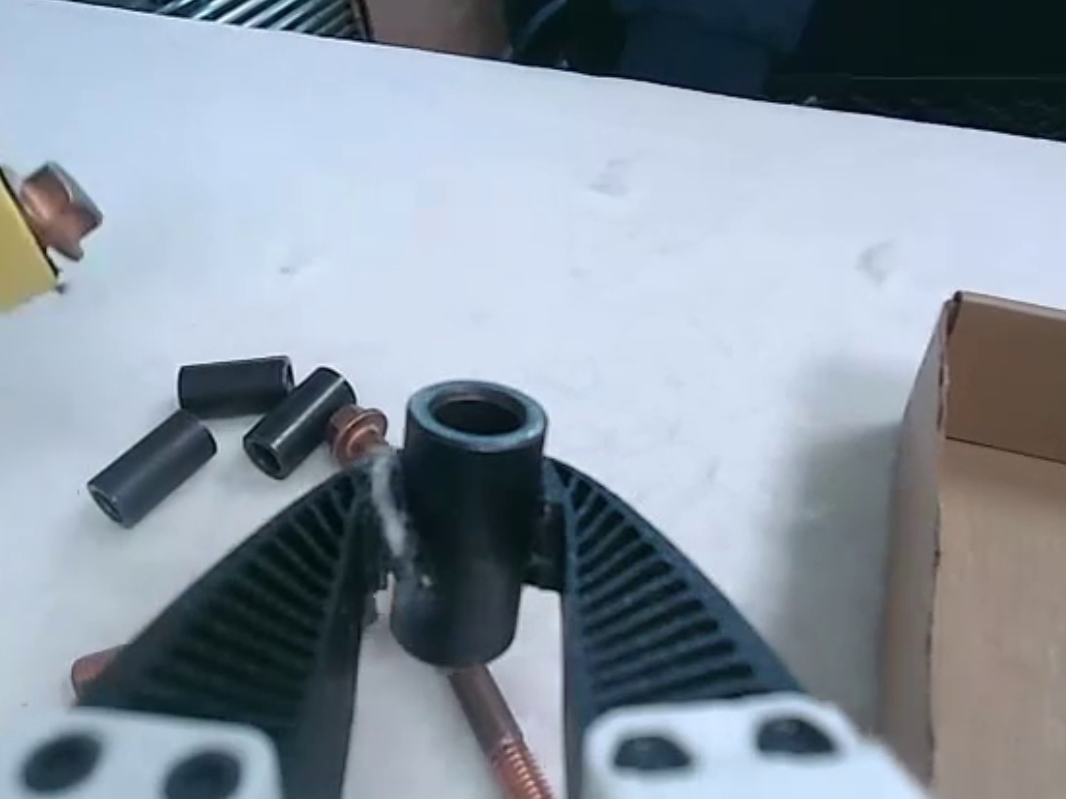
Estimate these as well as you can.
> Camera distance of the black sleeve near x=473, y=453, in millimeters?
114 mm
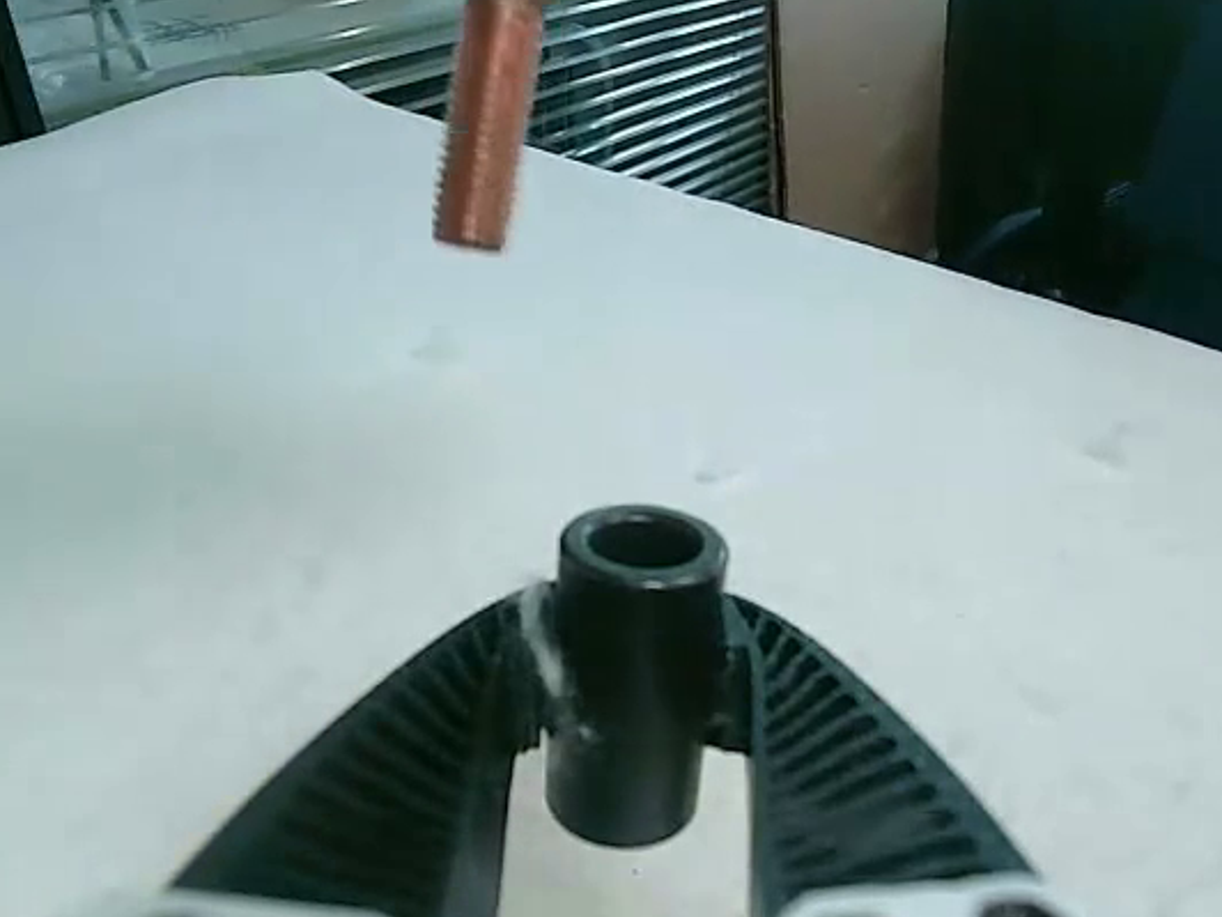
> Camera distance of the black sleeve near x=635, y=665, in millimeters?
122 mm
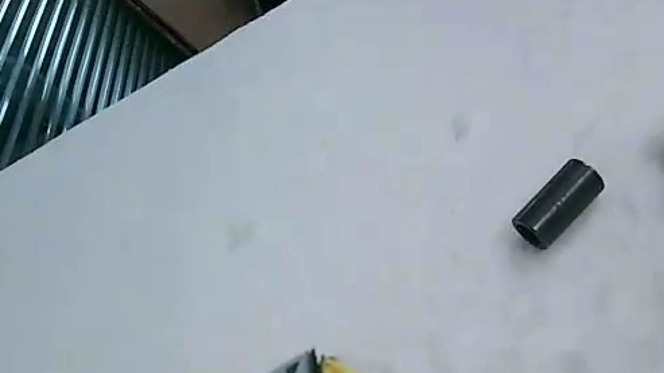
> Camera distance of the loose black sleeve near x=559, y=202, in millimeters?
250 mm
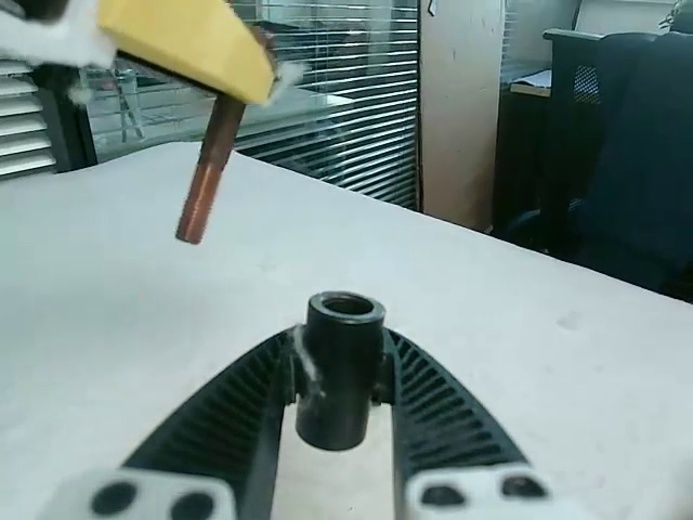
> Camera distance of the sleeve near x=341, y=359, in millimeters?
121 mm
